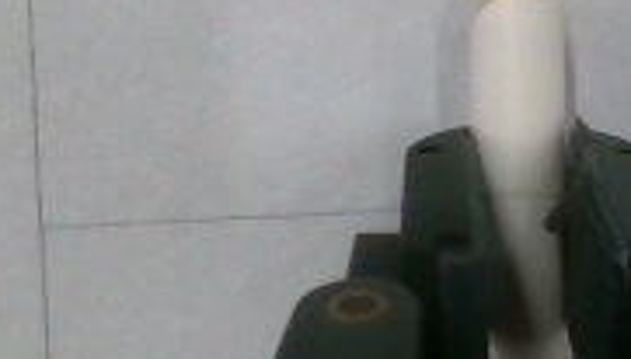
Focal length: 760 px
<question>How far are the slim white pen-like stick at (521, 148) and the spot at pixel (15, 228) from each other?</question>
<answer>76mm</answer>
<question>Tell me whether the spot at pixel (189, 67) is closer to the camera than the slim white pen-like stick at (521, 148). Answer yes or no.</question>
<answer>no</answer>
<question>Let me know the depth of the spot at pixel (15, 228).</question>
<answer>123mm</answer>
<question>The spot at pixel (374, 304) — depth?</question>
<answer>81mm</answer>
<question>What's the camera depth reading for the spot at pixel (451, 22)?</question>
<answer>111mm</answer>
